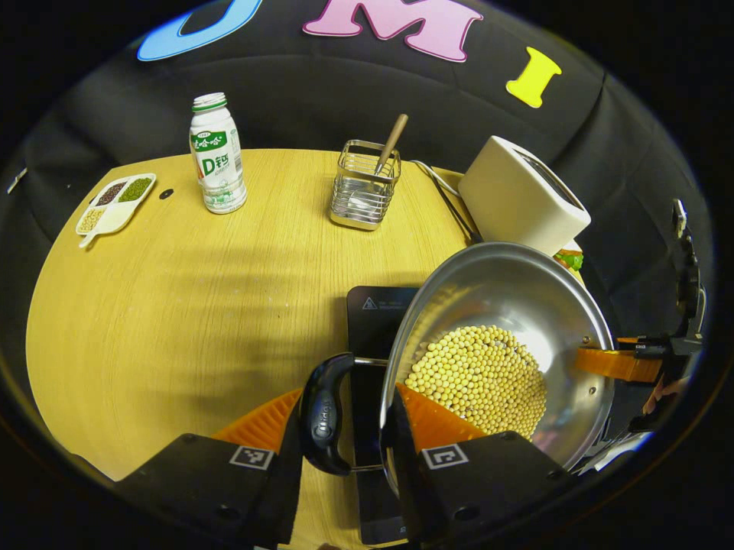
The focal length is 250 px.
what depth is the surface at (181,260) at
Give it in centimeters. In camera coordinates, the surface at (181,260) has a depth of 24.7cm.
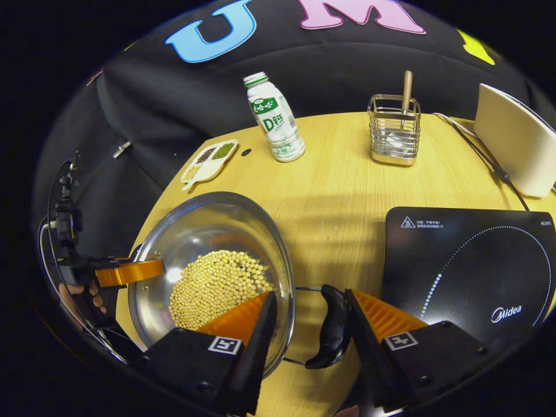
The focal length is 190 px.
what depth is the surface at (442,319) at
Give it in centimeters. In camera coordinates, the surface at (442,319) has a depth of 7.6cm.
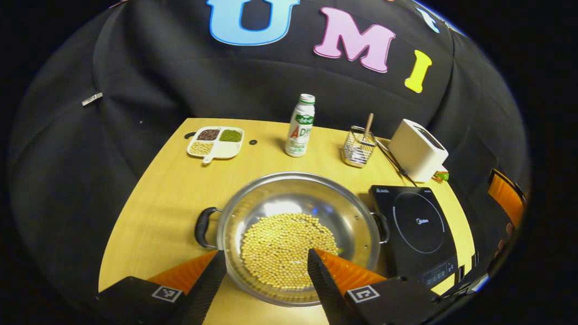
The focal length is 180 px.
what depth is the surface at (257,92) at
Give it in centimeters. In camera coordinates, the surface at (257,92) has a depth of 63.8cm.
